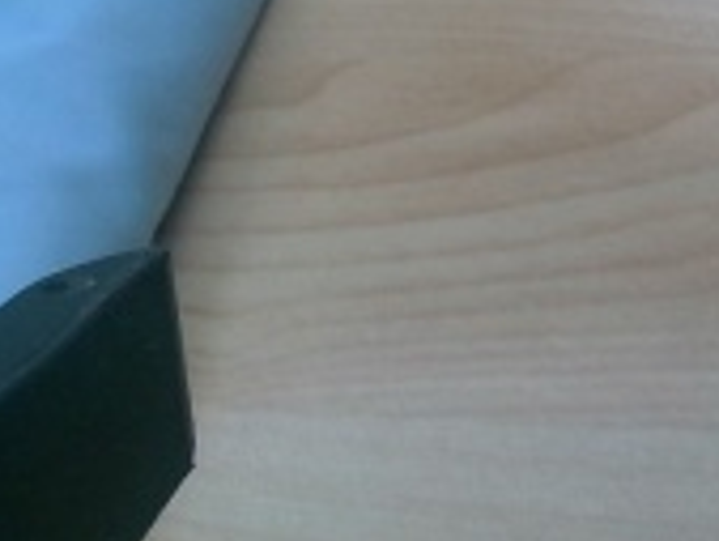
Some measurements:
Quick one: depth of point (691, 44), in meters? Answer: The camera is 0.194 meters from point (691, 44).
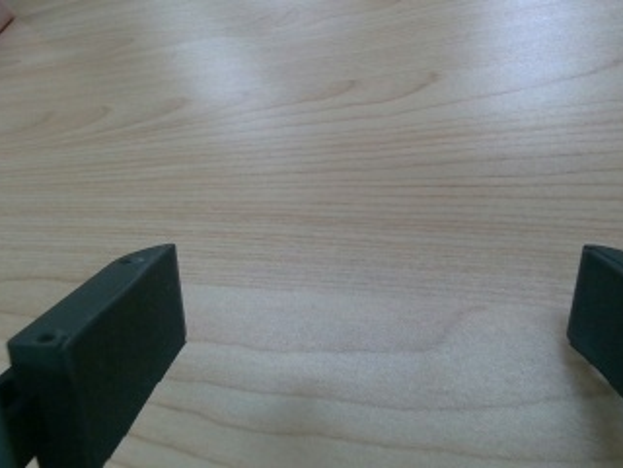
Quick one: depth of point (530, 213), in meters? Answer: The camera is 0.119 meters from point (530, 213).
